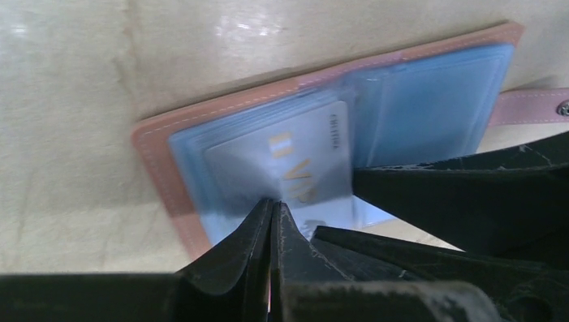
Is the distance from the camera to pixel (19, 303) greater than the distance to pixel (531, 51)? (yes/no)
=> no
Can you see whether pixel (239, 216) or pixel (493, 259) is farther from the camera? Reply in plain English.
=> Farther: pixel (239, 216)
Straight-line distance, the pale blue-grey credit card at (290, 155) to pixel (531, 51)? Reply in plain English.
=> About 12.6 centimeters.
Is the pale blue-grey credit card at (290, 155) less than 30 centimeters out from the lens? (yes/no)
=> yes
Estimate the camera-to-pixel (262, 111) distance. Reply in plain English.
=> Looks like 12.4 centimeters.
